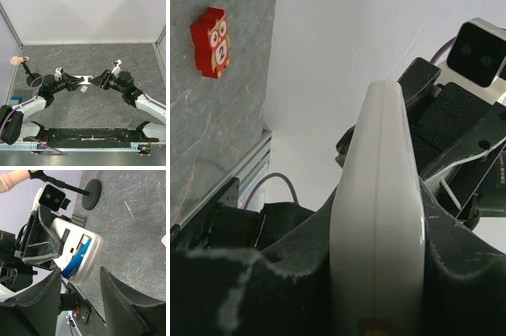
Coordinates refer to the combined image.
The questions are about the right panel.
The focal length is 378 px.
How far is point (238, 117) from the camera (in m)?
0.590
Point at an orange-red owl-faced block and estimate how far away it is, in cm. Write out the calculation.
Position in the image: (211, 42)
Endpoints: (207, 8), (214, 78)
Span in the image = √((214 - 207)² + (78 - 8)²) = 70 px
Physical span ≈ 7.6 cm
Depth = focal length × physical span / span in the image = 378 × 7.6 / 70 = 41.0 cm
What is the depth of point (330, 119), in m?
0.801
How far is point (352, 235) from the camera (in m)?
0.073
